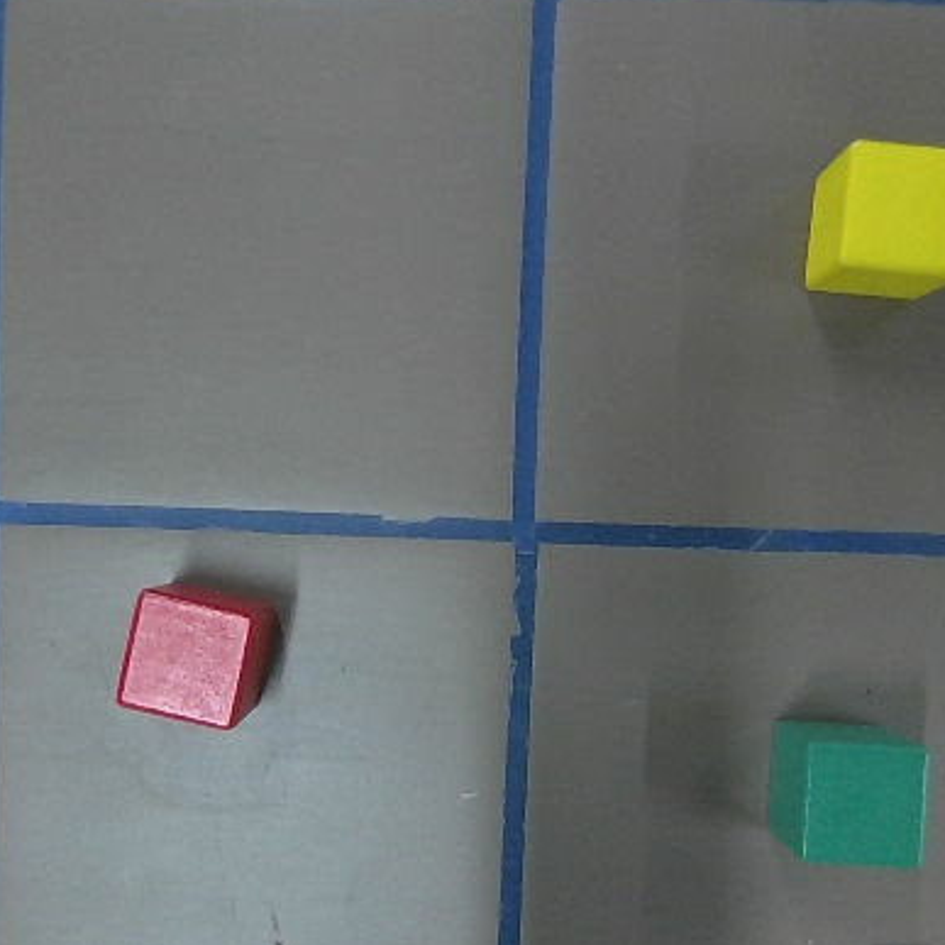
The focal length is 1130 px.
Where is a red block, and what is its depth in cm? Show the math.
Location: (199, 653)
Edge pixels: (130, 640), (266, 670)
Size in the image = √((266 − 130)² + (670 − 640)²) = 139 px
Real size ≈ 5.9 cm
Distance = focal length × real size / size in the image = 1130 × 5.9 / 139 = 48.0 cm
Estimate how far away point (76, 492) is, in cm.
50.0
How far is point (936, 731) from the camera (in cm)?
49.8
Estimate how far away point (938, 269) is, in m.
0.441
